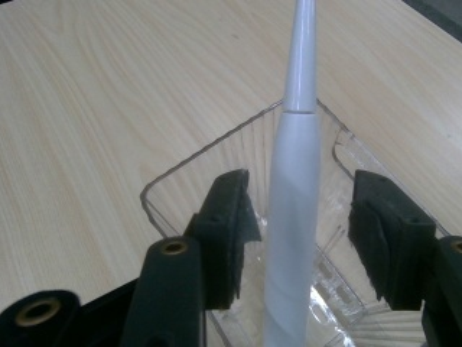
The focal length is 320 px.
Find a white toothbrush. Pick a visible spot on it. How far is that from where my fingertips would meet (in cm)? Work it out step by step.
Where the fingertips would meet: at (295, 191), depth ≈ 11.2 cm
White toothbrush: at (295, 161), depth ≈ 13.7 cm
Forward = object depth - fingertip depth = 13.7 - 11.2 = 2.5 cm
Right of the fingertips ≈ 0.2 cm
Down from the fingertips ≈ -1.2 cm
Total distance = sqrt(forward^2 + right^2 + down^2) = sqrt(2.5^2 + 0.2^2 + (-1.2)^2) = 2.8 cm
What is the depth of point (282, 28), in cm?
34.9
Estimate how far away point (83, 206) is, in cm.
24.1
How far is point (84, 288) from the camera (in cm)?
21.2
